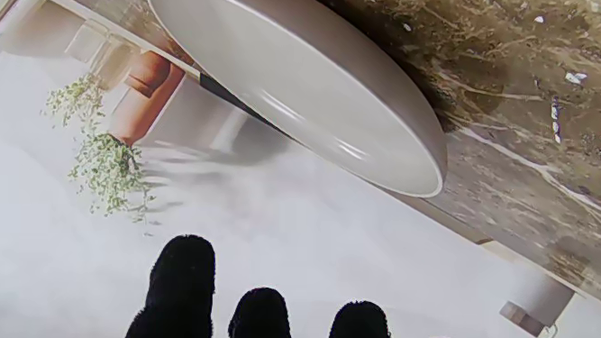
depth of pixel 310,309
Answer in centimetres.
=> 68.6 cm.
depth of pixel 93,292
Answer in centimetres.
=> 75.6 cm.
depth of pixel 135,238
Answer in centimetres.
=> 77.6 cm.
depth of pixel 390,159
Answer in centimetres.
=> 41.3 cm.
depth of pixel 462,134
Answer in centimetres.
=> 36.4 cm.
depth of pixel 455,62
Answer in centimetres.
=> 28.2 cm.
